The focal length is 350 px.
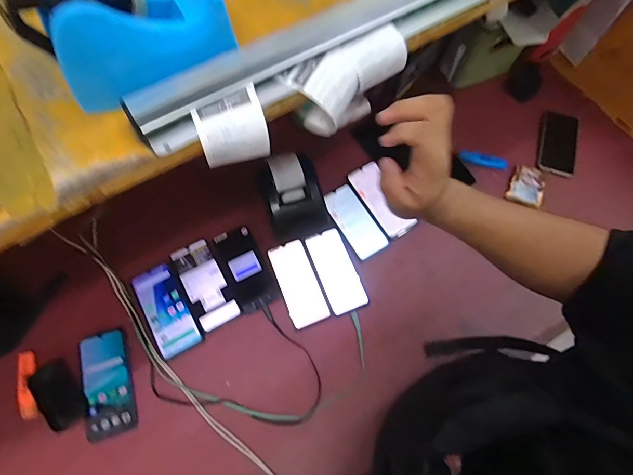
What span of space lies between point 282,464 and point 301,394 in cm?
10.9

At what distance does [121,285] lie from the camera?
65.1 cm

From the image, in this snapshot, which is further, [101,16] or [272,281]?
[272,281]

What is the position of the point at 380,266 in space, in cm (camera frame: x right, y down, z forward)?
(12.5, 5.6, 68.9)

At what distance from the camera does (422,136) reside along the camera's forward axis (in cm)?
30.4

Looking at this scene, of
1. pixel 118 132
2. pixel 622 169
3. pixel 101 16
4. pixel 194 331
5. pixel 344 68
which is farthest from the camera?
pixel 622 169

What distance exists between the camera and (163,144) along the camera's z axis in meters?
0.279

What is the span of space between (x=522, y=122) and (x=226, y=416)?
2.891ft

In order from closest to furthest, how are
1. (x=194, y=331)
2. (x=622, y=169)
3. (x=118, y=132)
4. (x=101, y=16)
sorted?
1. (x=101, y=16)
2. (x=118, y=132)
3. (x=194, y=331)
4. (x=622, y=169)

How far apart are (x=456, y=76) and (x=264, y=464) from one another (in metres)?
0.906

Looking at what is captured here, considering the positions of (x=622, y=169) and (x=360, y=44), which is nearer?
(x=360, y=44)

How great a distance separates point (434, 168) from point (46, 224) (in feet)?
1.059

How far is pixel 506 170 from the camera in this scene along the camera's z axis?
775 mm

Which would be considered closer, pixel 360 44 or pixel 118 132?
pixel 118 132

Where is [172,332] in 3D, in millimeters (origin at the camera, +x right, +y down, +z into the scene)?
(-259, 171, 633)

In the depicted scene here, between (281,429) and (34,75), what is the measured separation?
1.882ft

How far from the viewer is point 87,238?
62.1 centimetres

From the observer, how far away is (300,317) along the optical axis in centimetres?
65.4

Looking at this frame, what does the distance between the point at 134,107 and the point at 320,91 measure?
0.149m

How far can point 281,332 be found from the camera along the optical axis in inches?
25.36

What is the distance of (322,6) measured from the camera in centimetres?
33.5

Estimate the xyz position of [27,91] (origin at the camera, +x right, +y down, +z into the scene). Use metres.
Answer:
(-0.239, -0.121, 0.291)

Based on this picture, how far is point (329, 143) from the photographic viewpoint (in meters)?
0.736
